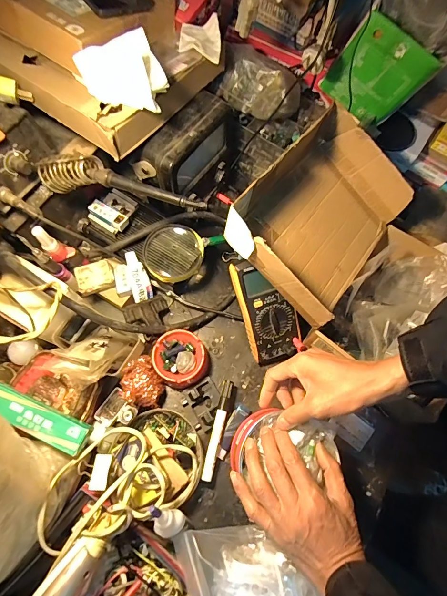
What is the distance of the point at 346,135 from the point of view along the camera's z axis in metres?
0.49

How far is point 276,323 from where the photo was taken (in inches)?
20.09

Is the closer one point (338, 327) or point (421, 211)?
point (338, 327)

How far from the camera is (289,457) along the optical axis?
0.39 metres

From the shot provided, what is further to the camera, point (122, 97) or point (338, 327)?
point (338, 327)

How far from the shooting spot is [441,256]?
543 millimetres

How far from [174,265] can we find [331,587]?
1.446 ft

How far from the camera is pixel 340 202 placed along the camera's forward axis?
0.53m

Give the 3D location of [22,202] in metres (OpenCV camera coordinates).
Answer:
(-0.261, -0.123, 0.431)

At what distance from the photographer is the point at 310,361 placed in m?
0.40

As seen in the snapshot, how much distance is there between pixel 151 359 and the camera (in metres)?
0.50

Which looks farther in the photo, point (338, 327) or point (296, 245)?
point (338, 327)

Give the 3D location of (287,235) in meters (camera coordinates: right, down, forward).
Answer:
(0.092, -0.090, 0.479)

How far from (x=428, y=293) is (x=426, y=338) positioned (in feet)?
0.85

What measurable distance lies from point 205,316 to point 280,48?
0.52 meters

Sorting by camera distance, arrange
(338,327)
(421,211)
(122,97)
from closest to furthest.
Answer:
1. (122,97)
2. (338,327)
3. (421,211)

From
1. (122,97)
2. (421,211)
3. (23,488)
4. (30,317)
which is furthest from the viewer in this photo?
(421,211)

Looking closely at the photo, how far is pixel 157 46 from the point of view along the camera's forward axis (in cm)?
48.0

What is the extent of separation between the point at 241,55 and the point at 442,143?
38.9 cm

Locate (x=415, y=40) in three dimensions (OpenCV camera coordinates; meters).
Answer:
(0.256, -0.344, 0.444)

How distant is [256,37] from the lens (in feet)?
2.03

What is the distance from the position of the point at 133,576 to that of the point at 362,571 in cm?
26.2

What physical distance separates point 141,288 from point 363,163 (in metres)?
0.40
